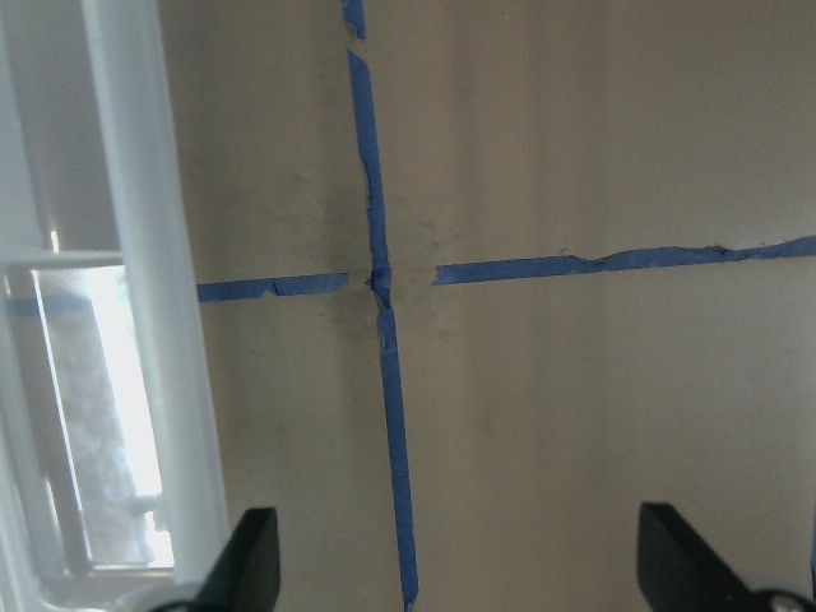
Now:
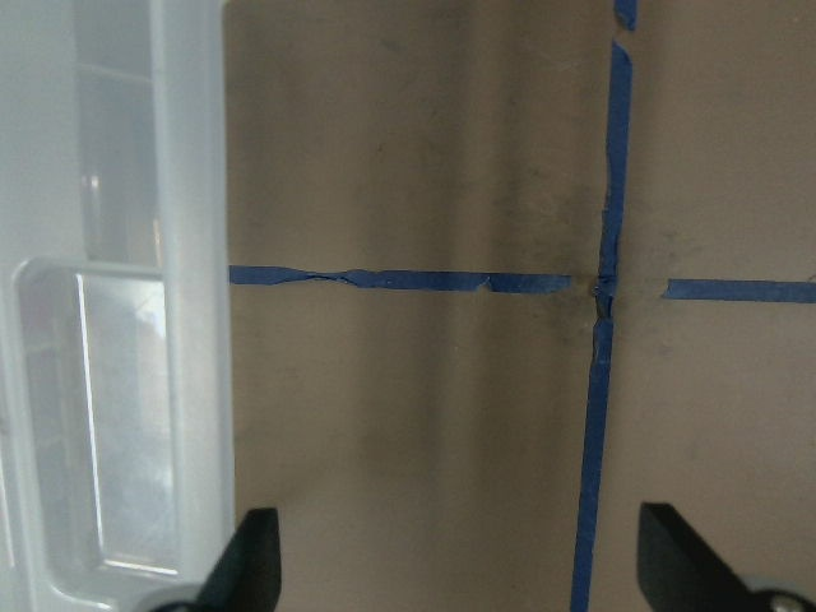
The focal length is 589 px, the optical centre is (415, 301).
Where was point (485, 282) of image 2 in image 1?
[268, 287]
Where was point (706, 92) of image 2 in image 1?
[440, 90]
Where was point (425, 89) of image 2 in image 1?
[181, 110]
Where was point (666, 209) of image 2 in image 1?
[422, 202]
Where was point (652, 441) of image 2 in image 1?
[448, 420]
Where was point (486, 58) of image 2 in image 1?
[234, 75]
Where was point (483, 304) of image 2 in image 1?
[271, 308]
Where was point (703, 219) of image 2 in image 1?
[457, 208]
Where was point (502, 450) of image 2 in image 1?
[312, 447]
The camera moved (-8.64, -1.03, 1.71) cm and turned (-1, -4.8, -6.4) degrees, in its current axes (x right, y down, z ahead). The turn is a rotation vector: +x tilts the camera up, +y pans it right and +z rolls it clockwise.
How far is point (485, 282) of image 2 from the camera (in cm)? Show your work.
Match in image 1: (268, 287)
Lens distortion: small
Without the rotation = (268, 287) rotated by (1, 4.8, 6.4) degrees = (322, 264)
Disparity in x = 322 - 485 = -163 px
Pixels from centre = 322 - 415 = -93 px
Depth = (focal length * move right - pixels from centre * move ahead) / disparity = (589 * (-8.64) - (-93) * 1.71) / (-163) = (-5088.96 - (-159.03)) / (-163) = -4929.93 / (-163) = 30.2 cm
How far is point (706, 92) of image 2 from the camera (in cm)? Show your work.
Match in image 1: (440, 90)
Lens distortion: small
Without the rotation = (440, 90) rotated by (1, 4.8, 6.4) degrees = (514, 83)
Disparity in x = 514 - 706 = -192 px
Pixels from centre = 514 - 415 = 99 px
Depth = (focal length * move right - pixels from centre * move ahead) / disparity = (589 * (-8.64) - 99 * 1.71) / (-192) = (-5088.96 - 169.29) / (-192) = -5258.25 / (-192) = 27.4 cm
